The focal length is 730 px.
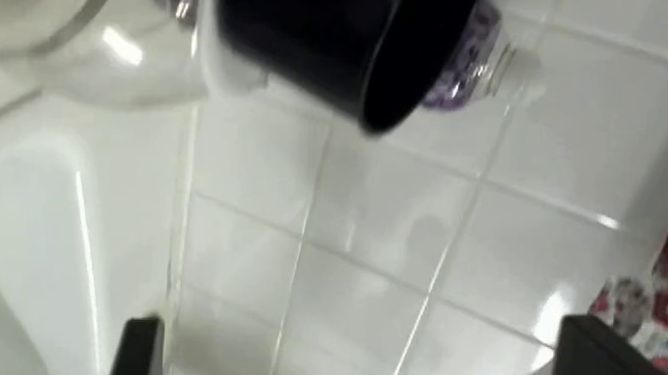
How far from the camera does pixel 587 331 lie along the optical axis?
0.505 ft

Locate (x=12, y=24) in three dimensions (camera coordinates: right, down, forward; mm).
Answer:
(-142, -73, 314)

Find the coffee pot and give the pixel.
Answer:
(22, 13)

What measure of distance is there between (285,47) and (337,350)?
0.447 meters

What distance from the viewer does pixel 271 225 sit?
24.12 inches

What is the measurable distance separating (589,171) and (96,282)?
35.6 cm

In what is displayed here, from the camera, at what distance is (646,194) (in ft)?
1.574

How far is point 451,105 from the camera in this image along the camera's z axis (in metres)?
0.427

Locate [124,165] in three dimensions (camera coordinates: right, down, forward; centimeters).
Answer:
(-15.2, -1.7, 51.9)

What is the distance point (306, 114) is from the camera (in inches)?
21.45

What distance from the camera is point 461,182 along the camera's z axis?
1.718ft

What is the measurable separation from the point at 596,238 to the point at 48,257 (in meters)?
0.391

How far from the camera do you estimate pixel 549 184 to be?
19.69 inches

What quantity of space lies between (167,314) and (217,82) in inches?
19.20

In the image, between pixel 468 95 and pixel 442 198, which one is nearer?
pixel 468 95

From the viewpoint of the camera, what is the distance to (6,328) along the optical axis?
63.7 cm

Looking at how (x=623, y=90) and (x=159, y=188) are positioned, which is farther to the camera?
(x=159, y=188)

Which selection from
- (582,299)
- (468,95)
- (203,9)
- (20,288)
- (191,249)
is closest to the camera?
(203,9)
